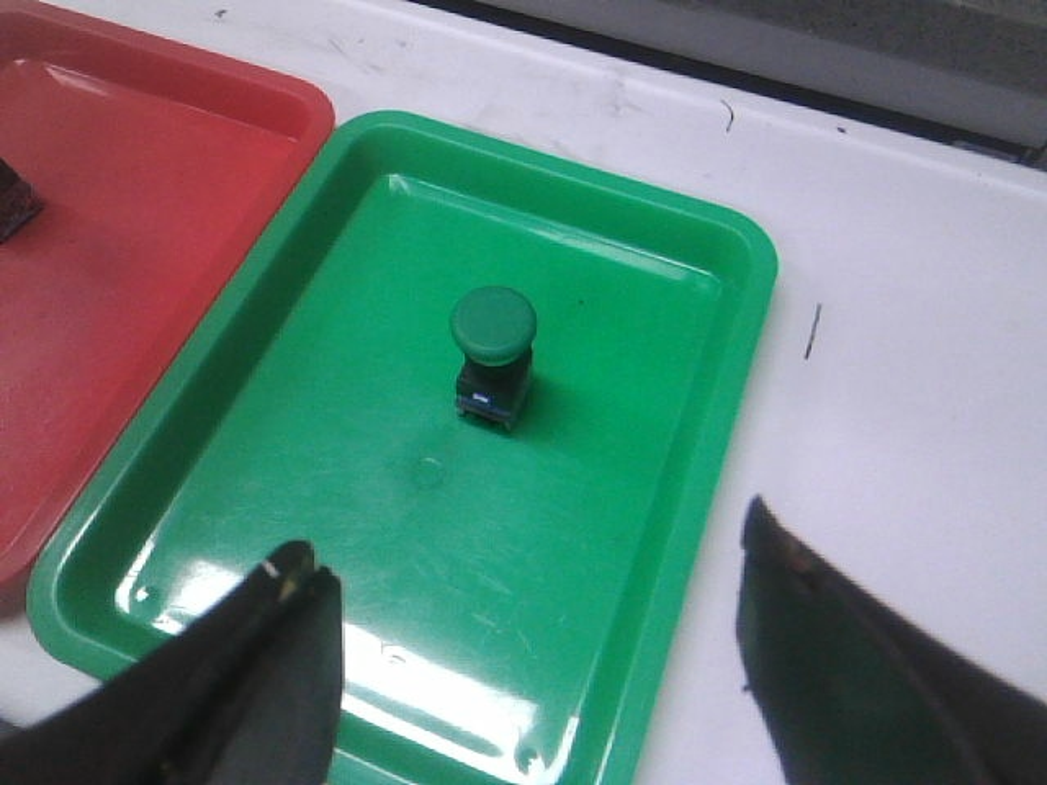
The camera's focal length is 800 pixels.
the green button seen at (493, 319) span across: 3.6 centimeters.
camera range to the green button seen at (493, 319): 34.7 centimeters.
